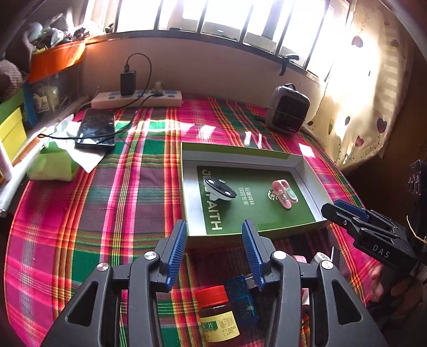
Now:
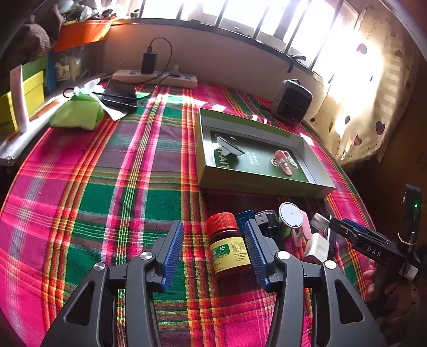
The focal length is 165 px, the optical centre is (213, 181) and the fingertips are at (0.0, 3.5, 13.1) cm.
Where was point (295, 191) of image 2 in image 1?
[295, 229]
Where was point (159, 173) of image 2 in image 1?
[143, 236]
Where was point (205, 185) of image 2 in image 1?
[192, 246]
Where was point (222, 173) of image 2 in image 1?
[209, 238]
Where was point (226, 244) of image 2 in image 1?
[214, 321]
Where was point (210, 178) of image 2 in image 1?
[196, 242]
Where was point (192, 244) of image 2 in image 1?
[183, 311]
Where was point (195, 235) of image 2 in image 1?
[185, 302]
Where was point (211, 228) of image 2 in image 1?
[200, 301]
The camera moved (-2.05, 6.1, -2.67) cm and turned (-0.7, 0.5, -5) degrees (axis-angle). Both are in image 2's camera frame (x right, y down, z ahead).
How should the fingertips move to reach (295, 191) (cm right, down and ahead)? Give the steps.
Same point in image 1: (295, 229)
Lens distortion: too large to triangulate
Depth by eye ≈ 22.6 cm
Right of the camera ≈ 12.5 cm
Down from the camera ≈ 1.6 cm
Offset = (right, down, depth) - fingertips = (12.5, 1.6, 22.6) - (0.0, 3.5, 13.1) = (12.5, -1.9, 9.5) cm
Between the fingers? no
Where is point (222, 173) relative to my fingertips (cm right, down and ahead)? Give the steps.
Same point in image 1: (209, 238)
Lens distortion: small
Without the rotation = (209, 238) rotated by (0.7, -0.5, 5) degrees = (203, 235)
Disparity in y = 235 - 173 = 62 px
Pixels from centre = 235 - 181 = 54 px
Depth = (focal length · move down - pixels from centre · move ahead) / disparity = (165 · 6.1 - 54 · (-2.67)) / 62 = (1006.5 - (-144.18)) / 62 = 1150.68 / 62 = 18.6 cm
Right of the camera = (x - centre x) · depth / focal length = (222 - 213) · 18.6 / 165 = 1.0 cm
Down from the camera = (y - centre y) · depth / focal length = (173 - 181) · 18.6 / 165 = -0.9 cm
Offset = (right, down, depth) - fingertips = (1.0, -0.9, 18.6) - (0.0, 3.5, 13.1) = (1.0, -4.4, 5.5) cm
Between the fingers? no
